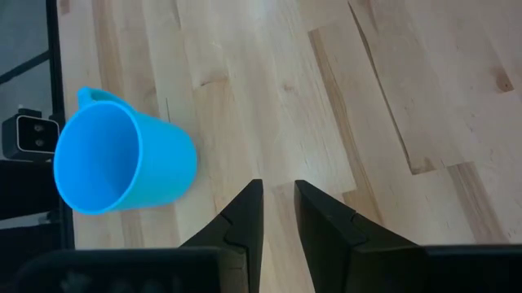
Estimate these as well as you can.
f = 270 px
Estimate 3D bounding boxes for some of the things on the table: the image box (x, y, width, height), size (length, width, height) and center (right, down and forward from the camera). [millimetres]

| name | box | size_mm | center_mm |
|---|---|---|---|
| blue plastic cup | [54, 88, 143, 126] | [100, 85, 91] | [-109, 5, 239] |

